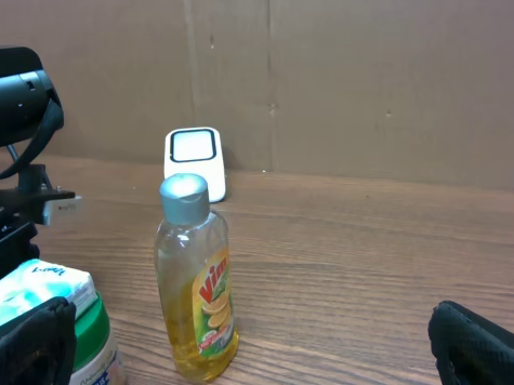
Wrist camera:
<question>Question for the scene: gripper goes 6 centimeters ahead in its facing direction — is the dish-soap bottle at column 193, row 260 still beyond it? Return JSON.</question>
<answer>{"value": true}</answer>
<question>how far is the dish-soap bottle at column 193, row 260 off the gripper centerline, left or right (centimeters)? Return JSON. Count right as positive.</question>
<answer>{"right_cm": -4.7}</answer>
